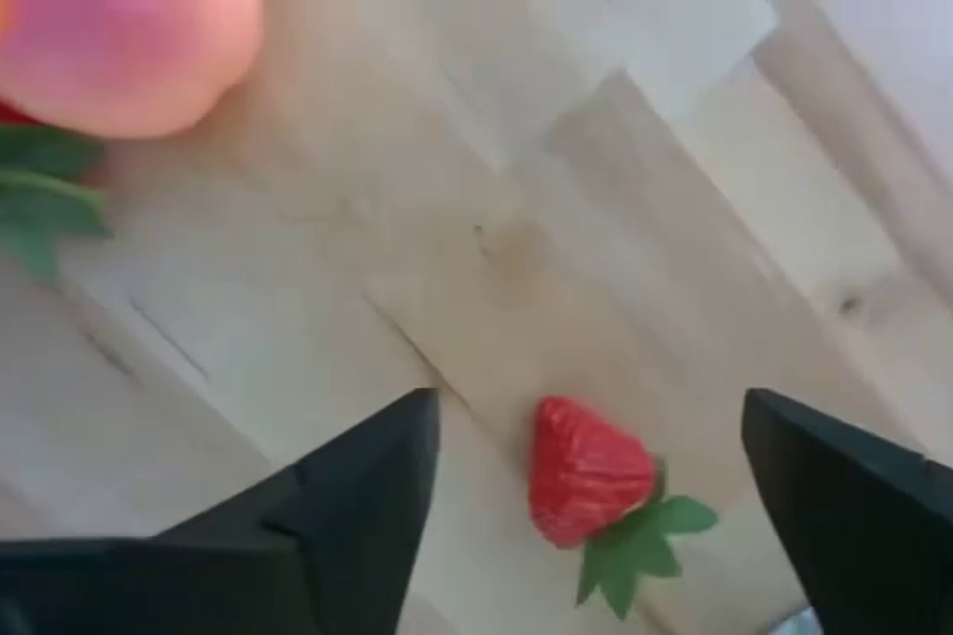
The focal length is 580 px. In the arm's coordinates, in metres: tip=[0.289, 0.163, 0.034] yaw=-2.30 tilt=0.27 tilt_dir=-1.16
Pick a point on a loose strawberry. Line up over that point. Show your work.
Loose strawberry: at (592, 475)
Where the gripper would land: (571, 363)
Error right in the image ≈ 0.002 m
Error up in the image ≈ -0.020 m
Image right, in the arm's axes = (cos(yaw), sin(yaw)) = (cos(-2.30), sin(-2.30)) = (-0.666, -0.746)
Image up, in the arm's axes = (-sin(yaw), cos(yaw)) = (0.746, -0.666)
Move = error right × image right + error up × image up = 0.002 × (-0.666, -0.746) + (-0.020) × (0.746, -0.666) = (-0.016, 0.012) m
Target = tip + move = (0.289, 0.163) + (-0.016, 0.012) = (0.273, 0.175) m
Length of the move = √((-0.016)² + 0.012²) = 0.02000 m
Lined up before the move (within 0.02 m)? 0.02000 ≥ 0.02, so no
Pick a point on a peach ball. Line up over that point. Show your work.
Peach ball: at (122, 64)
Where the gripper would land: (571, 363)
Error right in the image ≈ -0.085 m
Error up in the image ≈ 0.062 m
Image right, in the arm's axes = (cos(yaw), sin(yaw)) = (cos(-2.30), sin(-2.30)) = (-0.666, -0.746)
Image up, in the arm's axes = (-sin(yaw), cos(yaw)) = (0.746, -0.666)
Move = error right × image right + error up × image up = -0.085 × (-0.666, -0.746) + 0.062 × (0.746, -0.666) = (0.103, 0.022) m
Target = tip + move = (0.289, 0.163) + (0.103, 0.022) = (0.392, 0.185) m
Length of the move = √(0.103² + 0.022²) = 0.105 m
Lined up before the move (within 0.02 m)? 0.105 ≥ 0.02, so no
